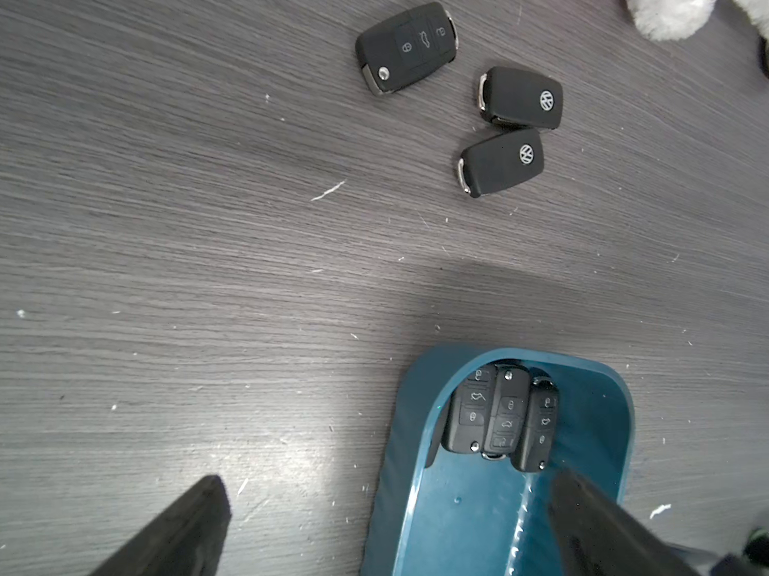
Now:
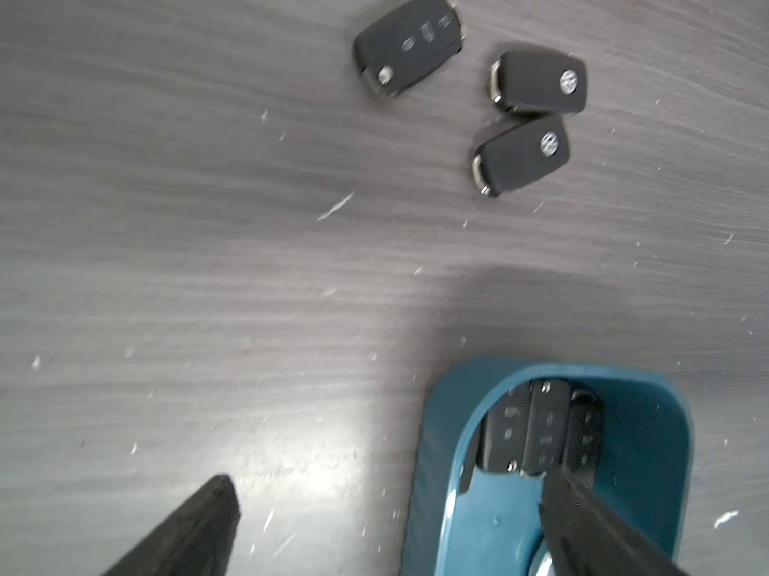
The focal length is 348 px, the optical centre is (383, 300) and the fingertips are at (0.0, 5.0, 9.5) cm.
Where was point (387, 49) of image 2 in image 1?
[388, 50]
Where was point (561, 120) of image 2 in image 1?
[538, 134]
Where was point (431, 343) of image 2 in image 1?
[408, 328]
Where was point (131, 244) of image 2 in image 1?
[128, 204]
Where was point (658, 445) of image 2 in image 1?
[604, 436]
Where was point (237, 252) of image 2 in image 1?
[232, 223]
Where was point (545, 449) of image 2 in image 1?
[505, 433]
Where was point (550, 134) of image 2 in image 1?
[527, 146]
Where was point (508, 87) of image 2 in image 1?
[493, 99]
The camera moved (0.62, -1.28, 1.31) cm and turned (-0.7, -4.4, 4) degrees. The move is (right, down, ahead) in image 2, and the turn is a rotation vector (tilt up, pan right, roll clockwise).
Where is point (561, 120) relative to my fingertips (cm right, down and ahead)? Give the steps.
Match in image 1: (538, 134)
Lens distortion: small
With the camera's turn undone = (538, 134) rotated by (0.7, 4.4, -4) degrees = (559, 111)
Disparity in y = 111 - 120 = -9 px, too small to triangulate
Depth by eye: about 22.0 cm
Right of the camera: about 11.3 cm
Down from the camera: about -10.7 cm
Offset = (right, down, depth) - fingertips = (11.3, -10.7, 22.0) - (0.0, 5.0, 9.5) = (11.3, -15.7, 12.5) cm
Between the fingers? no
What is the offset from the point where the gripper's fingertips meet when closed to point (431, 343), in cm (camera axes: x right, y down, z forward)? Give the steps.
Match in image 1: (408, 328)
Lens distortion: small
With the camera's turn undone = (408, 328) rotated by (0.7, 4.4, -4) degrees = (437, 321)
Disparity in y = 321 - 343 = -22 px
Pixels from centre = 321 - 300 = 21 px
Depth = (focal length * move down - pixels from centre * move ahead) / disparity = (348 * (-1.28) - 21 * 1.31) / (-22) = (-445.44 - 27.51) / (-22) = -472.95 / (-22) = 21.5 cm
Right of the camera: about 3.0 cm
Down from the camera: about 2.5 cm
Offset = (right, down, depth) - fingertips = (3.0, 2.5, 21.5) - (0.0, 5.0, 9.5) = (3.0, -2.5, 12.0) cm
Between the fingers? no
